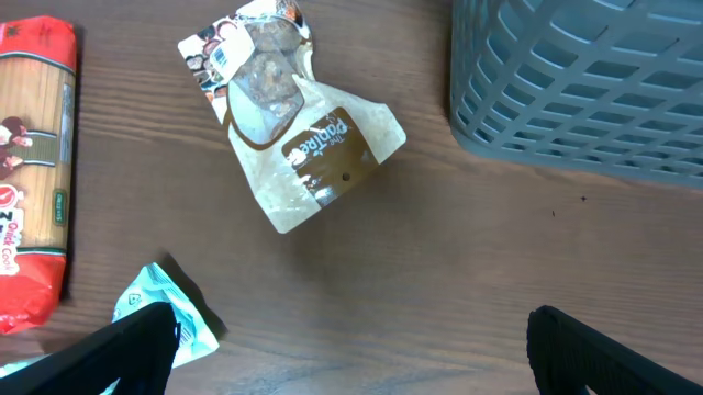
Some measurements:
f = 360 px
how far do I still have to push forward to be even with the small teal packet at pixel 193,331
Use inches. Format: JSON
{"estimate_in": 5.0}
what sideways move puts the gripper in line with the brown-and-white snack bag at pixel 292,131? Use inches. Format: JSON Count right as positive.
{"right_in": -2.2}
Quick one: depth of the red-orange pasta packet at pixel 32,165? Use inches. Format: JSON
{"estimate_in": 11.6}
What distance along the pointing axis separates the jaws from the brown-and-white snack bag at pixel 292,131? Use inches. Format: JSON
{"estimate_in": 9.5}
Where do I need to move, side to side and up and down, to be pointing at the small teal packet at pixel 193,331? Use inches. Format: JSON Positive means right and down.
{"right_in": -4.8, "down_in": 5.5}
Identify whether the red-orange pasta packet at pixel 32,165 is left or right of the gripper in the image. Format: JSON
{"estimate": "left"}
